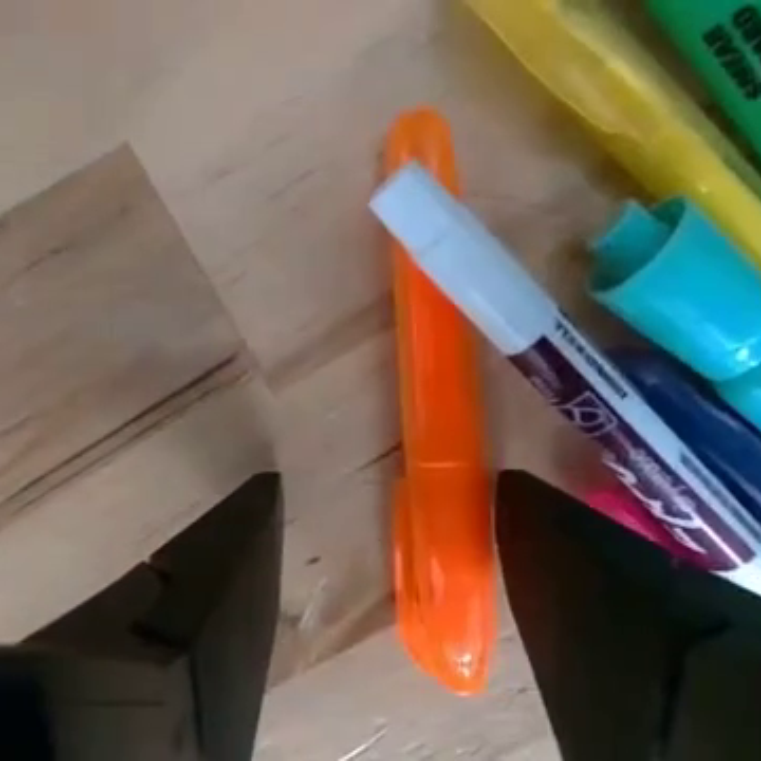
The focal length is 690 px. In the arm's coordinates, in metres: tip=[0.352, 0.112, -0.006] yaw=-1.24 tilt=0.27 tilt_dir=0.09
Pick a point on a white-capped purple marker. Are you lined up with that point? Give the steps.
White-capped purple marker: at (595, 402)
Where the gripper would land: (395, 496)
Error right in the picture: about 0.027 m
Error up in the picture: about 0.016 m
Picture right, in the arm's axes = (cos(yaw), sin(yaw)) = (cos(-1.24), sin(-1.24)) = (0.325, -0.946)
Picture up, in the arm's axes = (-sin(yaw), cos(yaw)) = (0.946, 0.325)
Move = error right * picture right + error up * picture up = 0.027 * (0.325, -0.946) + 0.016 * (0.946, 0.325) = (0.024, -0.020) m
Target = tip + move = (0.352, 0.112) + (0.024, -0.020) = (0.376, 0.092) m
Length of the move = sqrt(0.024^2 + (-0.020)^2) = 0.031 m
Lined up (within 0.02 m)? 0.031 >= 0.02, so no
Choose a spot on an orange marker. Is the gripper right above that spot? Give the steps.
Orange marker: at (444, 487)
Where the gripper would land: (395, 496)
Error right in the picture: about 0.007 m
Error up in the picture: about 0.003 m
Picture right, in the arm's axes = (cos(yaw), sin(yaw)) = (cos(-1.24), sin(-1.24)) = (0.325, -0.946)
Picture up, in the arm's axes = (-sin(yaw), cos(yaw)) = (0.946, 0.325)
Move = error right * picture right + error up * picture up = 0.007 * (0.325, -0.946) + 0.003 * (0.946, 0.325) = (0.005, -0.006) m
Target = tip + move = (0.352, 0.112) + (0.005, -0.006) = (0.357, 0.106) m
Length of the move = sqrt(0.005^2 + (-0.006)^2) = 0.008 m
Lined up (within 0.02 m)? 0.008 < 0.02, so yes
